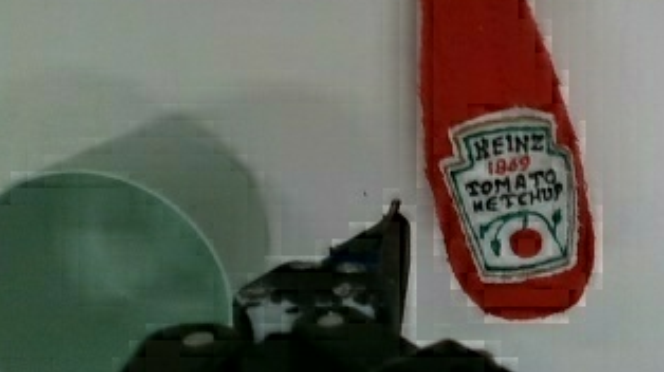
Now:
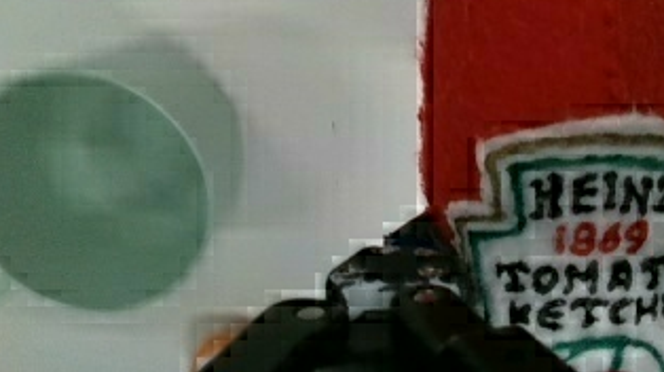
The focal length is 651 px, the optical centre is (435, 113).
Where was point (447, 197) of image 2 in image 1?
moved
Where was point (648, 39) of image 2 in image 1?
moved
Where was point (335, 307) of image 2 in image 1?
on the gripper
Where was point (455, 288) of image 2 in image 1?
on the gripper
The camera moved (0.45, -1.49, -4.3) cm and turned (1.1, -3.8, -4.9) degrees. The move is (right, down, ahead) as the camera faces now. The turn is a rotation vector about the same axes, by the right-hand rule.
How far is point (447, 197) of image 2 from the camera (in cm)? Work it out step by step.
Match in image 1: it moved, so can't triangulate
Estimated depth ≈ 12.4 cm
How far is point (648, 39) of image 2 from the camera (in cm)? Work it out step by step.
Match in image 1: it moved, so can't triangulate
Estimated depth ≈ 12.6 cm
